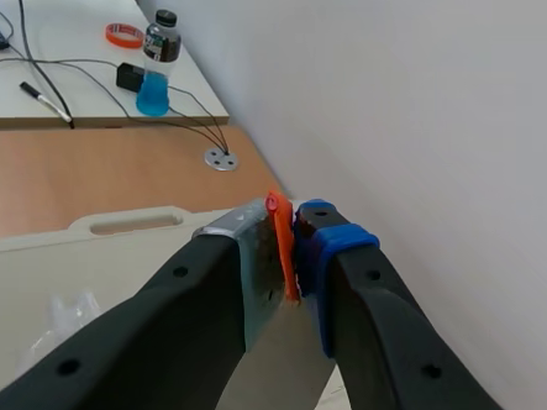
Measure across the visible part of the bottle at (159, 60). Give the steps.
Actual size ≈ 22.8 cm
Edge pixels: (150, 115), (168, 9)
Size in pixels = √((168 - 150)² + (115 - 9)²) = 108 px
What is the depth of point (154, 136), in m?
1.008
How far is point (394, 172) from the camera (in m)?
0.786
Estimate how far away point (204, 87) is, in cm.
119.7
